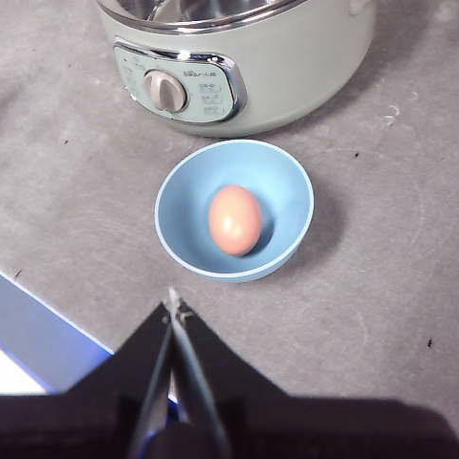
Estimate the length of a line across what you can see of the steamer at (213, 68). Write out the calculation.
Real size: about 21.0 cm
Opposite edges: (118, 68), (357, 68)
Size in the image = 357 - 118 = 239 px
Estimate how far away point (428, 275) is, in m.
0.319
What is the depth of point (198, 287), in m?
0.363
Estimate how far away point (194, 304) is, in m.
0.357
